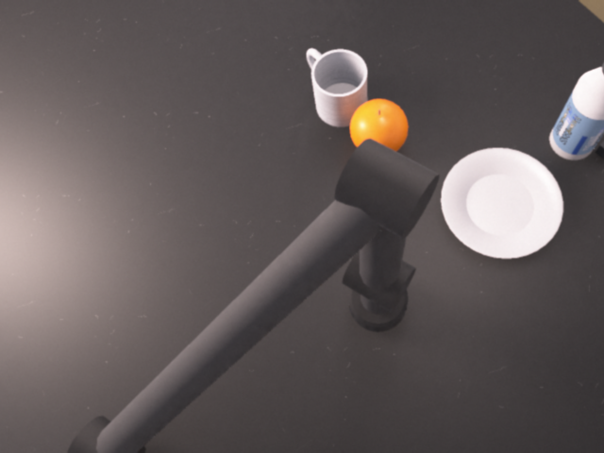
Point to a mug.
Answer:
(338, 80)

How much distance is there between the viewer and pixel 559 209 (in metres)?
0.816

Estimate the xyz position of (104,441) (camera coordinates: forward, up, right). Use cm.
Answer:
(68.9, -23.1, -21.2)

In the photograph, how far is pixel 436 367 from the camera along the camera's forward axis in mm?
774

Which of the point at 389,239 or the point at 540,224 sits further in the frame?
the point at 540,224

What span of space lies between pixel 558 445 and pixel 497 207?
0.309 m

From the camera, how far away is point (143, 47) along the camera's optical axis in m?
0.998

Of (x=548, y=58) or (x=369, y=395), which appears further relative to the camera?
(x=548, y=58)

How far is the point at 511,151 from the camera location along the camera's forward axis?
85.3cm

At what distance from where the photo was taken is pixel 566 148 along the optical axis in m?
0.836

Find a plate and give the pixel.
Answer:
(502, 203)

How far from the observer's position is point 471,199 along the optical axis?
2.773 feet

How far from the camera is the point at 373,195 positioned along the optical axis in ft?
1.533

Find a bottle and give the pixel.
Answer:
[592,108]

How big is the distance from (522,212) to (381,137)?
0.708 ft

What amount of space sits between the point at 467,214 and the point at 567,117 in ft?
0.586

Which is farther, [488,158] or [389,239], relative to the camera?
[488,158]

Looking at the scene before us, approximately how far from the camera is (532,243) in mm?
805

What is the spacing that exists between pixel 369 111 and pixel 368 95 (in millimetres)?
101

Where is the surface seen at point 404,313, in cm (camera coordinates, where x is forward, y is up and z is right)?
(78.1, -10.9, 12.9)
